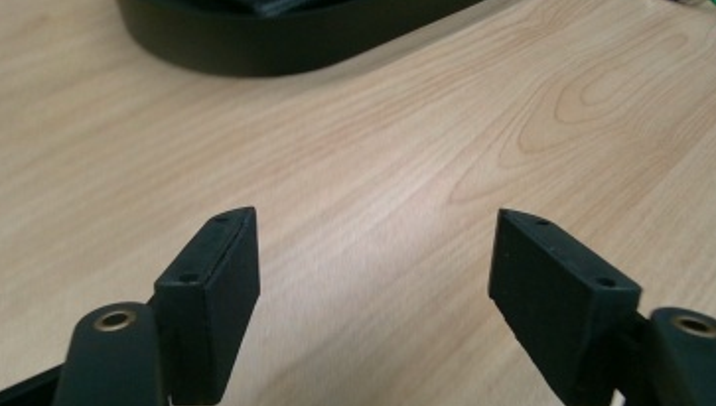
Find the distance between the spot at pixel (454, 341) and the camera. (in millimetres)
129 mm

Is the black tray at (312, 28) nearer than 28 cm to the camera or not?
Yep

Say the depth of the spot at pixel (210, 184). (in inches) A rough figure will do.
6 in

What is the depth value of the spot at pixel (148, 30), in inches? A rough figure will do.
8 in

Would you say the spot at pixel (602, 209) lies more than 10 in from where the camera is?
Nope

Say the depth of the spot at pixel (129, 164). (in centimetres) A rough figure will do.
16 cm

